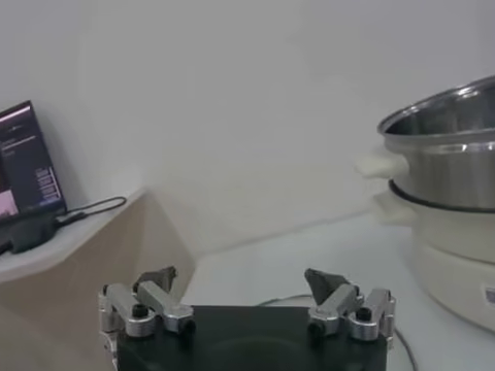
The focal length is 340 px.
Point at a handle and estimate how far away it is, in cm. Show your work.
Pixel: (383, 165)
Opposite edges: (357, 161), (407, 163)
Apparent size = sqrt((407 - 357)**2 + (163 - 161)**2) = 50 px
Actual size ~ 5.5 cm
Depth = focal length * actual size / apparent size = 340 * 5.5 / 50 = 37.4 cm
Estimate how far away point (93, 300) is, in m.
0.85
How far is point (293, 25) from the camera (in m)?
0.63
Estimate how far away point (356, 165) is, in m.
0.39
